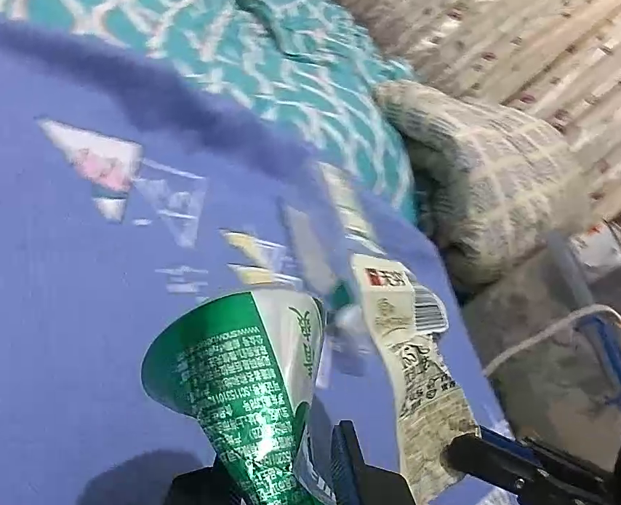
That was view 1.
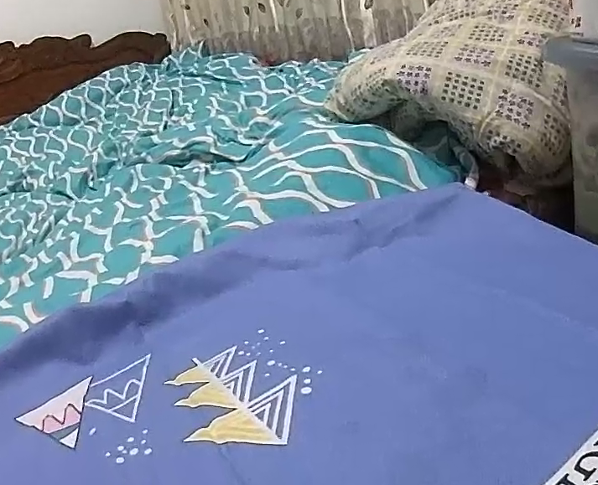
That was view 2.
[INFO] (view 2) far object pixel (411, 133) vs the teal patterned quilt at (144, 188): the teal patterned quilt at (144, 188)
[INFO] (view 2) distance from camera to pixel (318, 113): 1070 mm
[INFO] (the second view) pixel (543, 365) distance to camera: 319 mm
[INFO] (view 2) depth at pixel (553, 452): 250 mm
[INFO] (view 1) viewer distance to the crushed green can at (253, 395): 98 mm
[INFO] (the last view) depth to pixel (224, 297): 527 mm
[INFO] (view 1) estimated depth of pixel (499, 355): 743 mm
